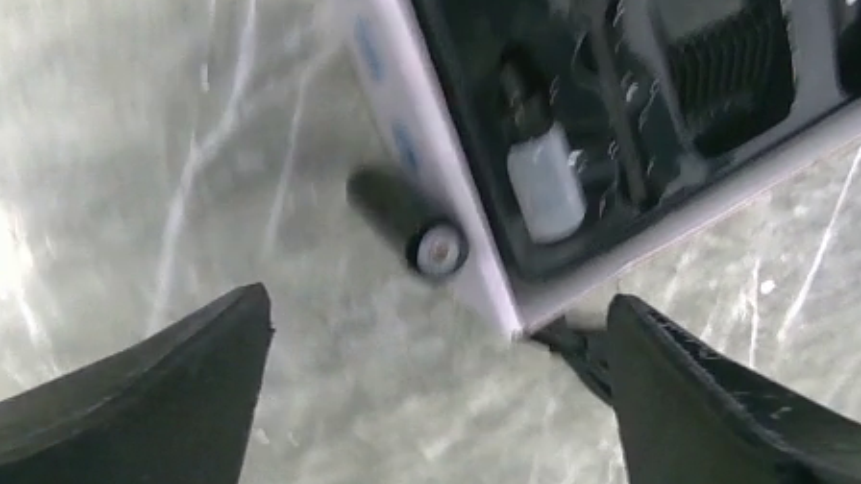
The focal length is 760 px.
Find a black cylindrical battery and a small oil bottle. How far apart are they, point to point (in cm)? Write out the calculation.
Black cylindrical battery: at (412, 223), depth: about 20.0 cm
Small oil bottle: at (542, 179), depth: about 22.1 cm
Offset across the image: about 3.9 cm
Depth offset = 22.1 - 20.0 = 2.1 cm
Straight-line distance = sqrt(offset across the image^2 + depth offset^2) = sqrt(3.9^2 + 2.1^2) = 4.4 cm
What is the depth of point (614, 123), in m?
0.228
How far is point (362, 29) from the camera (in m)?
0.241
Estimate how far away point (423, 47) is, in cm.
19.2
